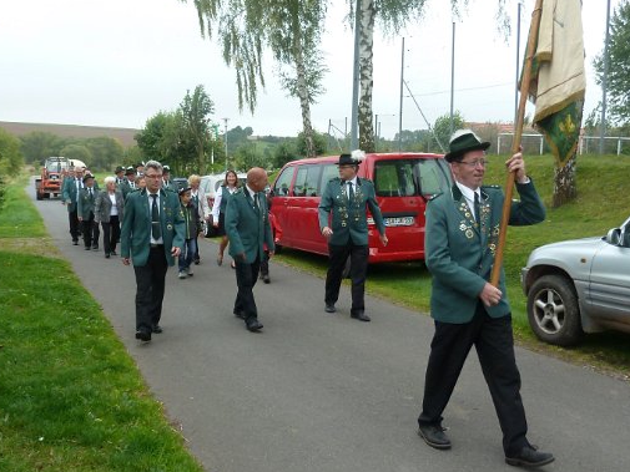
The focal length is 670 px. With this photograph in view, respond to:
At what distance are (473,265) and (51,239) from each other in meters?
15.6

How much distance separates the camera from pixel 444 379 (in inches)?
168

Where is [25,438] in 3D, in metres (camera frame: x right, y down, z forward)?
(-1.82, 1.28, 4.26)

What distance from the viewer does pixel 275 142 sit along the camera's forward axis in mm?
46274

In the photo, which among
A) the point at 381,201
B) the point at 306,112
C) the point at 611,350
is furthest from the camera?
the point at 306,112

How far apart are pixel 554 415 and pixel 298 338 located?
2.98 m

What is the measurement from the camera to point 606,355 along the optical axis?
6.36 metres

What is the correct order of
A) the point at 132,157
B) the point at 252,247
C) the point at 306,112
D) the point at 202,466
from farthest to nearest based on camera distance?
the point at 132,157 → the point at 306,112 → the point at 252,247 → the point at 202,466

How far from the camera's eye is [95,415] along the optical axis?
464cm

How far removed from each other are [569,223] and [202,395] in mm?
10934

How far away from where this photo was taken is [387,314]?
26.9ft

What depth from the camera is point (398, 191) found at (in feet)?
33.2

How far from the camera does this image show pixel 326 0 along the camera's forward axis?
18778 millimetres

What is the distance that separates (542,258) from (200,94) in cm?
3853

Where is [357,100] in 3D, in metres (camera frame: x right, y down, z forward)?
(1.13, -3.62, 17.85)

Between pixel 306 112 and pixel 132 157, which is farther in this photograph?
pixel 132 157

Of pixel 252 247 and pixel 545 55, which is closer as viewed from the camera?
pixel 545 55

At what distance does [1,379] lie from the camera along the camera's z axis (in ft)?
17.4

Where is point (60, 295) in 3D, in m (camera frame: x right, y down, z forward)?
(-3.41, 0.80, 9.08)

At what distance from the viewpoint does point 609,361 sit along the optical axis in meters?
6.19

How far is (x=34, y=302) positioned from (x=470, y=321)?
631 cm

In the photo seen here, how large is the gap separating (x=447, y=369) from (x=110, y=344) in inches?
146
